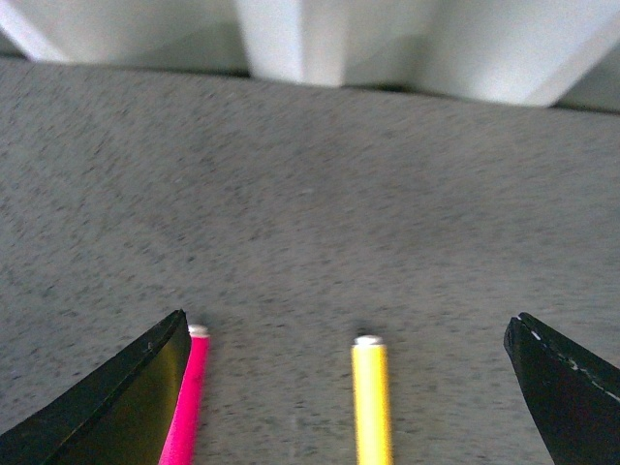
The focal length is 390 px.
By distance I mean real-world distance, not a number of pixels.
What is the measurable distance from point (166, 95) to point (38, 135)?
0.281 ft

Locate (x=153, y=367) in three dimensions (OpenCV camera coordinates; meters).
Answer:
(-0.033, 0.027, 0.080)

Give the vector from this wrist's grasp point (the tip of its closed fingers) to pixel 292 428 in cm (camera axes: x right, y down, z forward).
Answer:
(-1.7, 7.7, 9.9)

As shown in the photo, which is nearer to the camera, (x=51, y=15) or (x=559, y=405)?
(x=559, y=405)

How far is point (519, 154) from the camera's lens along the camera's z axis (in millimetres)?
244

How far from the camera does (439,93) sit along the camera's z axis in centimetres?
26.6

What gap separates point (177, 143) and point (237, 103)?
4.8 cm

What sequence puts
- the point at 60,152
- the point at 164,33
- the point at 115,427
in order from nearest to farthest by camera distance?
the point at 115,427 → the point at 60,152 → the point at 164,33

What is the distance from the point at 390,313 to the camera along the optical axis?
0.216 m

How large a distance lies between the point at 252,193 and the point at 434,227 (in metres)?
0.112

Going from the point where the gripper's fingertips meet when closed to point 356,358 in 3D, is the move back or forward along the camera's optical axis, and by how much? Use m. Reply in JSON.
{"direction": "forward", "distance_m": 0.101}

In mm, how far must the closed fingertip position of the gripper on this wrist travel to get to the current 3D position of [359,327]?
118

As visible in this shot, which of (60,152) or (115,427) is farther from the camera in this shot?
(60,152)

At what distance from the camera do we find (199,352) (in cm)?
20.1

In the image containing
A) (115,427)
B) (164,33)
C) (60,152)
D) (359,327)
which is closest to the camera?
(115,427)

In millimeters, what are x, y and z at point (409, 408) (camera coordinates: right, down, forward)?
(52, 90, 202)

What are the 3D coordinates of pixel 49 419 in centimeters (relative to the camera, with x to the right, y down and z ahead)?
(-4.3, 3.0, 6.3)

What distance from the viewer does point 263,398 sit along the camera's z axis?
0.669 ft

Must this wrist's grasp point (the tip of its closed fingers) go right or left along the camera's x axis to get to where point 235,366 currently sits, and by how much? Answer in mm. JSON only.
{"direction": "left", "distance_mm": 48}

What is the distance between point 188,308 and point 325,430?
3.91 inches

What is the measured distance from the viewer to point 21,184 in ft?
0.781

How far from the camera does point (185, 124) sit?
0.249 meters

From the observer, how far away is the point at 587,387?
2.87 inches

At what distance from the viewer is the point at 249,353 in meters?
0.210

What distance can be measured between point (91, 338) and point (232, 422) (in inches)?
3.58

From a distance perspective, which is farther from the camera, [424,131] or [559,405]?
[424,131]

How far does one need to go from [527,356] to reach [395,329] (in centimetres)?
12.5
